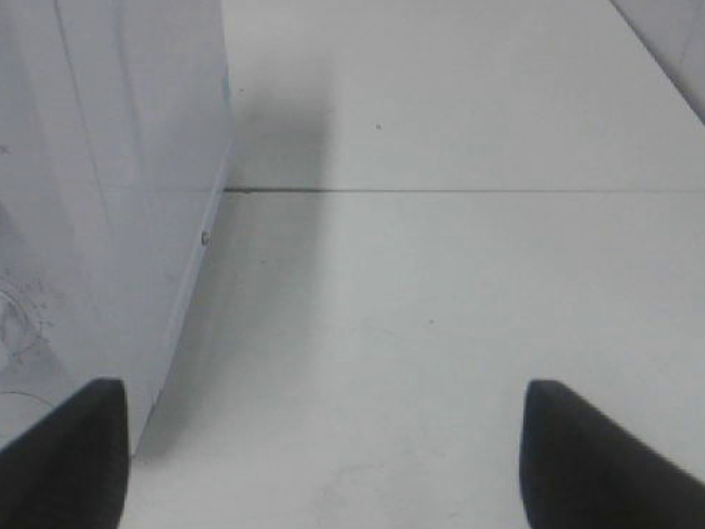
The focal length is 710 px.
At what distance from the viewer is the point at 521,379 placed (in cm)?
39.8

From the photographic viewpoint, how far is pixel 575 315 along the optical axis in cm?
43.9

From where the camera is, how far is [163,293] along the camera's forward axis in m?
0.368

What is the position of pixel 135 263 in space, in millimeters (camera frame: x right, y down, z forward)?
(-98, 0, 319)

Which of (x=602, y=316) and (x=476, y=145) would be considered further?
(x=476, y=145)

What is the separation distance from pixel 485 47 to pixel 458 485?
533mm

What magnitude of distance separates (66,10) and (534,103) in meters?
0.494

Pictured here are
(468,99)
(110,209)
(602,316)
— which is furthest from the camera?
(468,99)

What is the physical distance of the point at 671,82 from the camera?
686 mm

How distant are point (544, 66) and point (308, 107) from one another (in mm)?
246

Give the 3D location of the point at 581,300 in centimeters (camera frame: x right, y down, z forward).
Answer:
(14.1, 2.2, 44.9)

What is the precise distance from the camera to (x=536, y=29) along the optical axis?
0.791 m

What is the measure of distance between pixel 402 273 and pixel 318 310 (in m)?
0.065

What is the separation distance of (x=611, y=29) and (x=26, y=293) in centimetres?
71.0

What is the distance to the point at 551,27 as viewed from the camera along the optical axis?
0.795m

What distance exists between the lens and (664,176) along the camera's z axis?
0.559 m

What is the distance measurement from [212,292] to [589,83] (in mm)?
432

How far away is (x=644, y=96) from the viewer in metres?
0.660

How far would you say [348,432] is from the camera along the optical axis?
14.50 inches

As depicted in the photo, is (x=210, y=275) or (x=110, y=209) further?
(x=210, y=275)

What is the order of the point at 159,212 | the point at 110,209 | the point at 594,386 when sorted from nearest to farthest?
the point at 110,209 → the point at 159,212 → the point at 594,386

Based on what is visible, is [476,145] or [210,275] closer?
[210,275]

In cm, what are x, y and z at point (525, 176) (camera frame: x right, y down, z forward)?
(13.4, -6.8, 55.7)
